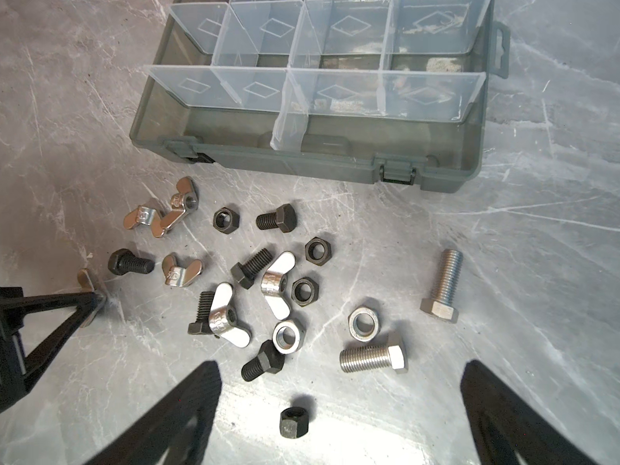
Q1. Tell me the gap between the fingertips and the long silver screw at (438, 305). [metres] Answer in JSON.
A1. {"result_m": 0.11}

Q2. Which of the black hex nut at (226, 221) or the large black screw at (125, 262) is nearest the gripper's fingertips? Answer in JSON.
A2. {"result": "black hex nut"}

